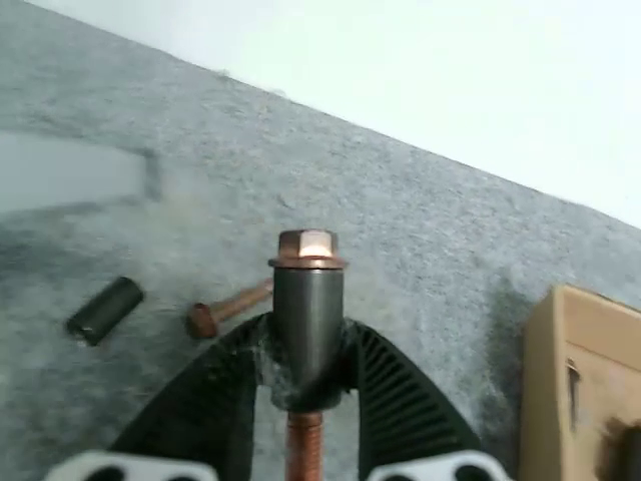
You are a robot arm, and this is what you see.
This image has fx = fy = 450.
the spot at pixel (365, 215)/the spot at pixel (510, 456) farther from lens ... spot at pixel (365, 215)
how much farther the spot at pixel (339, 176) is than the spot at pixel (258, 220) (centimetres) ... 7.2
less depth (the spot at pixel (122, 75) vs the loose dark sleeve @ (105, 310)) ... loose dark sleeve @ (105, 310)
